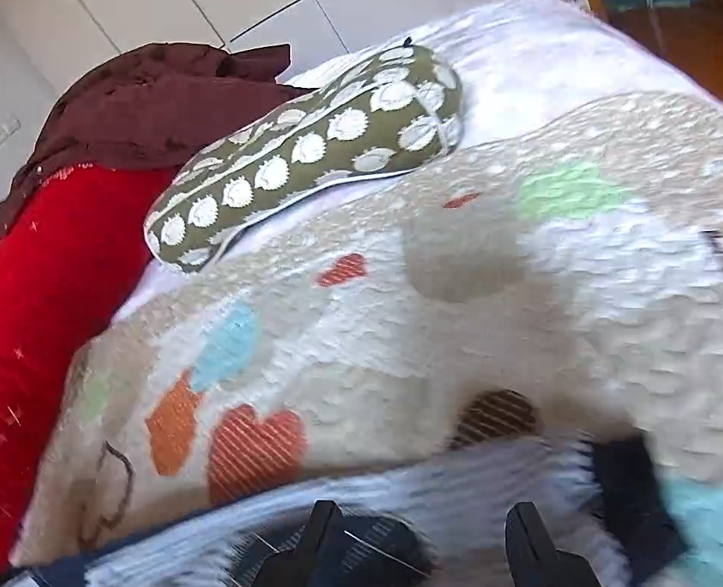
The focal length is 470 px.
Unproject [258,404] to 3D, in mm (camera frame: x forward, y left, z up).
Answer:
(301, 70, -72)

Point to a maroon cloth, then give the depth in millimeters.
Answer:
(144,105), 676 millimeters

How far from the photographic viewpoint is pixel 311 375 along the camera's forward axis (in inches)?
11.51

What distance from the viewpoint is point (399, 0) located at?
153.2 cm

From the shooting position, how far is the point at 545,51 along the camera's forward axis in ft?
1.817

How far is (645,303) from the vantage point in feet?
0.661

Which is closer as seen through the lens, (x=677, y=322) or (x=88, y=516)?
(x=677, y=322)

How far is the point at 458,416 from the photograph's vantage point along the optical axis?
0.708ft

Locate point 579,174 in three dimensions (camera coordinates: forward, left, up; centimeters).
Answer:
(30.2, -15.1, 9.2)

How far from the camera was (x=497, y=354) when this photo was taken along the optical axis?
9.05 inches

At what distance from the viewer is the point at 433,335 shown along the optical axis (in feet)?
0.860

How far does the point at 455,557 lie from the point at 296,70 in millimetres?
1911

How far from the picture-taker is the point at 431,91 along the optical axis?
0.395m

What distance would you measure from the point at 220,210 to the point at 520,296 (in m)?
0.358

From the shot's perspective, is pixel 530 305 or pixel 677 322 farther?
pixel 530 305

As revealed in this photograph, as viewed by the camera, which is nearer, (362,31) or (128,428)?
(128,428)

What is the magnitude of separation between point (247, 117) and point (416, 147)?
0.376 m

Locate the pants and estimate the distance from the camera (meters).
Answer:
(470, 476), 0.189 meters

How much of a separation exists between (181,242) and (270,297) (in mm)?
203
